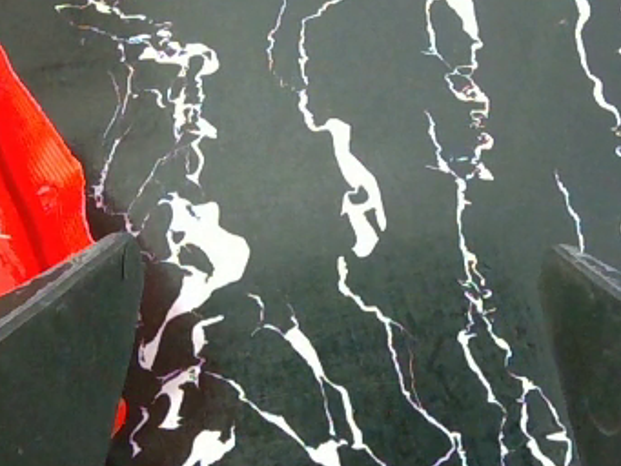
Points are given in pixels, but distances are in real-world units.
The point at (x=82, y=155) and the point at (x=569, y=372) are 18.4 centimetres apart.
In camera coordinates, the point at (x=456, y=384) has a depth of 20.6 centimetres.
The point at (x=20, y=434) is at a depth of 10.0 centimetres.
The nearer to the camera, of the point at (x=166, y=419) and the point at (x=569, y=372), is the point at (x=569, y=372).
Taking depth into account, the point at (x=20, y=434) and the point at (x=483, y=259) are 15.3 centimetres apart.
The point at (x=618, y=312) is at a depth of 10.6 centimetres.
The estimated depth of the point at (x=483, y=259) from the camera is 22.1 centimetres.
